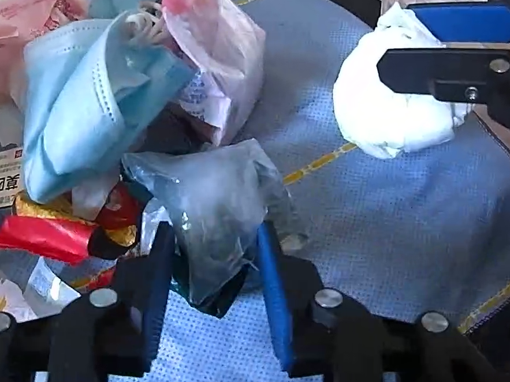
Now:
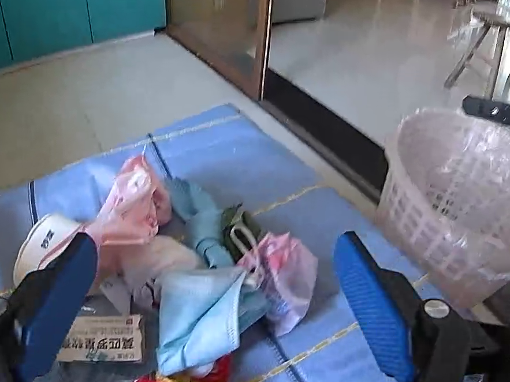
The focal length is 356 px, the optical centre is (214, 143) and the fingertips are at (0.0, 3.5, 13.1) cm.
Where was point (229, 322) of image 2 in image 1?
[96, 82]
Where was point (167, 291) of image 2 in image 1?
[28, 74]
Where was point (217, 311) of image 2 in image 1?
[80, 72]
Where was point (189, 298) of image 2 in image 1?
[47, 69]
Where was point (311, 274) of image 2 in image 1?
[249, 42]
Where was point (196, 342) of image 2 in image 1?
[57, 127]
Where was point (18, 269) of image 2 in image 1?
out of view
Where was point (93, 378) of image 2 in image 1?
out of view
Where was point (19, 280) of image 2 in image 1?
out of view
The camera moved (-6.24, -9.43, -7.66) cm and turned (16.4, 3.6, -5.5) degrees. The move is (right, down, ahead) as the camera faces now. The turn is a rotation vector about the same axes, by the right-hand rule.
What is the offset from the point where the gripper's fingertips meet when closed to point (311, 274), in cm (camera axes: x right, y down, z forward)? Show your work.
Match in image 1: (249, 42)
Lens distortion: too large to triangulate
Estimated depth ~ 24.6 cm
Right of the camera ~ 7.3 cm
Down from the camera ~ 9.8 cm
Offset = (right, down, depth) - fingertips = (7.3, 9.8, 24.6) - (0.0, 3.5, 13.1) = (7.3, 6.3, 11.5) cm
Would the fingertips close on that exact spot? no
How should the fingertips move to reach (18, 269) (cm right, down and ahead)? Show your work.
Match in image 1: out of view, so can't triangulate
Estimated depth ~ 27.3 cm
Right of the camera ~ -17.8 cm
Down from the camera ~ 11.4 cm
Offset = (right, down, depth) - fingertips = (-17.8, 11.4, 27.3) - (0.0, 3.5, 13.1) = (-17.8, 7.9, 14.2) cm
Would the fingertips close on that exact spot? no
